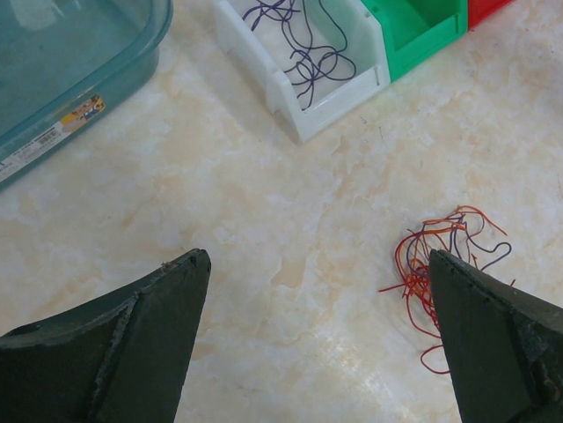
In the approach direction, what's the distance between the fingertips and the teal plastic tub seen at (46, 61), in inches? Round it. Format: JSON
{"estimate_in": 12}

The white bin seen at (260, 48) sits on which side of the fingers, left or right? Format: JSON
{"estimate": "left"}

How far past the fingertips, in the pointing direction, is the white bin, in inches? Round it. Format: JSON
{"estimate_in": 10}

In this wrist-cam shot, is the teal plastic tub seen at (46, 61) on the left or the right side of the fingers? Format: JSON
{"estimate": "left"}

